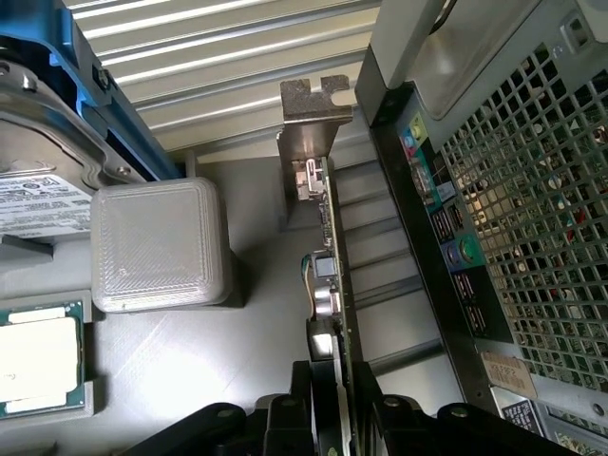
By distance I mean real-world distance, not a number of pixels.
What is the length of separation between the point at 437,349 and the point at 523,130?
13.9 cm

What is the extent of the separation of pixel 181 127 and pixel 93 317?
0.420 feet

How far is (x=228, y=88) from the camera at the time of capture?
252mm

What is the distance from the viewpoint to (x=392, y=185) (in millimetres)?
226

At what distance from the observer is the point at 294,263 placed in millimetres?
224

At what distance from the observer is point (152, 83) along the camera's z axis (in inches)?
9.88

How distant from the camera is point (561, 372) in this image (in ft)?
0.47

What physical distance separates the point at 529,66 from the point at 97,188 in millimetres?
159

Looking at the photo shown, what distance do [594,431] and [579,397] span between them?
4.1cm

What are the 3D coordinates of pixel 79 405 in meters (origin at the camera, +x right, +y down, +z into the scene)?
(-0.117, 0.090, 0.192)

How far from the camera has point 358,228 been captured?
234mm

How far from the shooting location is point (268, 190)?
233mm

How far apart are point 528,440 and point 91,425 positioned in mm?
210

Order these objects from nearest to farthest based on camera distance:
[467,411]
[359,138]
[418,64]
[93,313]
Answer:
[467,411] → [418,64] → [93,313] → [359,138]

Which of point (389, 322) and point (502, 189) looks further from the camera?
point (389, 322)

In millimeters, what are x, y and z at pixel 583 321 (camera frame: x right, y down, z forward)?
(95, 30, 125)

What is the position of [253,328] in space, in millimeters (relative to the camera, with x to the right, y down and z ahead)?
(-29, 55, 215)

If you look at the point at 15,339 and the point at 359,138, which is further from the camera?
the point at 359,138

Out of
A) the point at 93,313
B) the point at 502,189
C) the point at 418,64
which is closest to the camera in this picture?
the point at 502,189

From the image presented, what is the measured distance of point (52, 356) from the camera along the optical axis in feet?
0.63

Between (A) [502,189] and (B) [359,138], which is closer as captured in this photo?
(A) [502,189]

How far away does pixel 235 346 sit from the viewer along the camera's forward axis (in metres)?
0.21

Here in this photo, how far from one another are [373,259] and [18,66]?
0.622 ft
